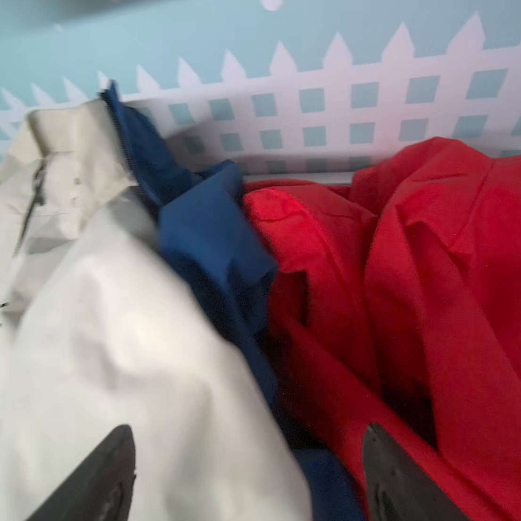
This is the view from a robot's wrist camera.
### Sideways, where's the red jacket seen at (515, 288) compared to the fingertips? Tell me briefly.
Roughly 0.13 m right for the red jacket seen at (515, 288).

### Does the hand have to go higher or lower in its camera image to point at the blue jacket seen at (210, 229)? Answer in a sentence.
Move the hand up.

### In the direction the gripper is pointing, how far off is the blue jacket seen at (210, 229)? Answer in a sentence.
That'd be 0.11 m.

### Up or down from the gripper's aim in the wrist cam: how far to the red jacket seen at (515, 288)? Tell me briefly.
0.01 m up relative to the gripper axis.

